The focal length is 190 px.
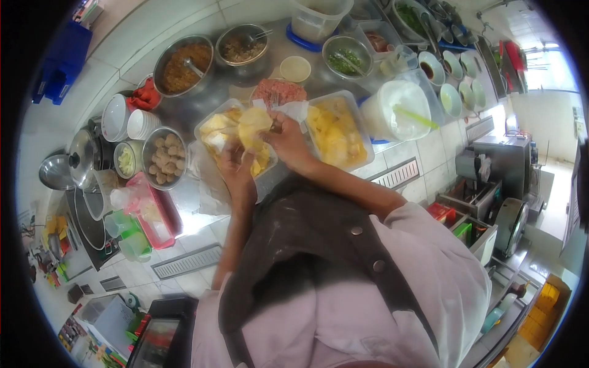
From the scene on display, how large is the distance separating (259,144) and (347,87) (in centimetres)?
39.1

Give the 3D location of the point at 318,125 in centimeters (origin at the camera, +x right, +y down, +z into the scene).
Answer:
(4.0, -18.0, 53.8)

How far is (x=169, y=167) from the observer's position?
0.469 meters

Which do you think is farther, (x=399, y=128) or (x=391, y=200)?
(x=399, y=128)

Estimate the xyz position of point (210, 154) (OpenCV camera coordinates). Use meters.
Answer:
(-0.282, -0.094, 0.506)

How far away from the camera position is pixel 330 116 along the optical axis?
552 mm

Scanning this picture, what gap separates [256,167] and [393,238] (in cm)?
43.9

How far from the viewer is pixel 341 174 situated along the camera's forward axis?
0.376 metres

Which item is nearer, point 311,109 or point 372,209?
point 372,209

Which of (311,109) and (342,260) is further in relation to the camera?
(311,109)

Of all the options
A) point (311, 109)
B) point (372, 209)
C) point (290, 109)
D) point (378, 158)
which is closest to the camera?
point (372, 209)

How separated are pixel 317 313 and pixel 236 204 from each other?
10.88 inches

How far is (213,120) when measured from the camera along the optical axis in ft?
1.597

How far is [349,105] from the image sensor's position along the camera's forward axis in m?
0.547

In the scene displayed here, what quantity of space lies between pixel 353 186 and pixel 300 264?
0.206 meters

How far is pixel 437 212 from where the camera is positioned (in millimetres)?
1465

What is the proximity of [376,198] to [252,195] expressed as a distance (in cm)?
25.6

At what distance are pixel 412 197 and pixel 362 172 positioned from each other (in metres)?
0.679

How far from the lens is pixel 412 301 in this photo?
13.2 cm

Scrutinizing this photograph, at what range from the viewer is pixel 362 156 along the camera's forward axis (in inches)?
22.92

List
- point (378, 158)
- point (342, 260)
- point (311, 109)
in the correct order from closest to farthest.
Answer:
point (342, 260)
point (311, 109)
point (378, 158)

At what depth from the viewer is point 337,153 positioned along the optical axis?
569 millimetres

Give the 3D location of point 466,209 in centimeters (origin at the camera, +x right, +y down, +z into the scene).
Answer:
(159.5, 23.0, 133.4)
